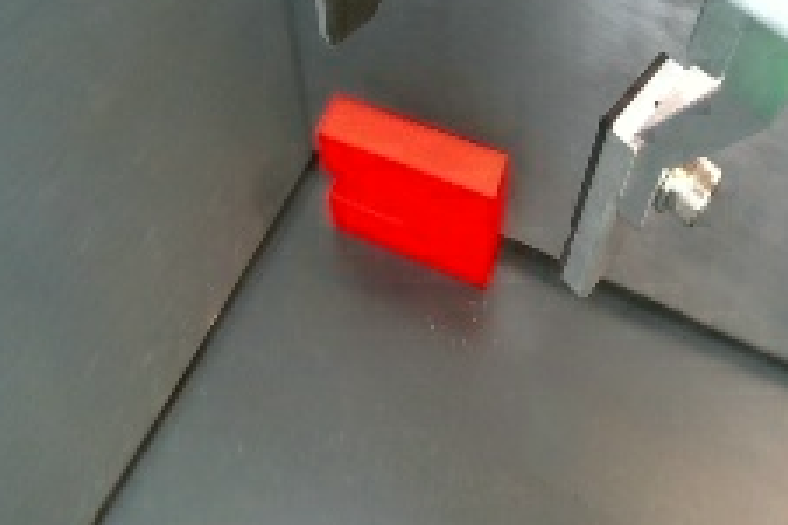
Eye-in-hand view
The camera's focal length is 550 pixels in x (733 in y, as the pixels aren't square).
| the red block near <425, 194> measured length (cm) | 10 |
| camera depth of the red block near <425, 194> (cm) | 29 |
